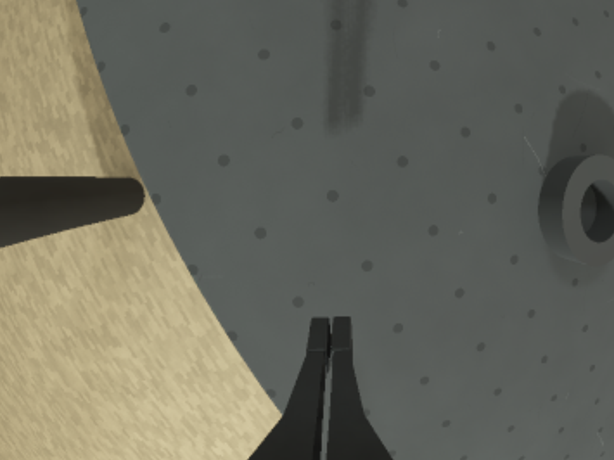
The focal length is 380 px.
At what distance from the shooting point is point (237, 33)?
0.145 m

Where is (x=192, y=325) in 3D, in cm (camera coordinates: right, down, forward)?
(-28.9, 23.5, 90.2)

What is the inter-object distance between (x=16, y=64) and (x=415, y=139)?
1.160 m

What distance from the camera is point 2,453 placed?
0.917 m

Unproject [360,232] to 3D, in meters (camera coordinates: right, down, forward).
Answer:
(0.022, 0.001, 0.158)

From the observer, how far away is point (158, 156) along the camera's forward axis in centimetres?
15.0

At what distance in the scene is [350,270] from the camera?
0.160m

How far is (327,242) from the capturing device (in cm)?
15.8

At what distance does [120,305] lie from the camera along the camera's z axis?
88.4cm

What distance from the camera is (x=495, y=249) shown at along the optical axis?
16.3 cm

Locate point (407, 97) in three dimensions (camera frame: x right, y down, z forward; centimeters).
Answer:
(4.2, -5.7, 15.2)

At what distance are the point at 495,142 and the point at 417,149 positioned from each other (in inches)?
1.56

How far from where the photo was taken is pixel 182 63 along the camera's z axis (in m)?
0.145

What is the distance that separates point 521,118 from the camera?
0.512ft
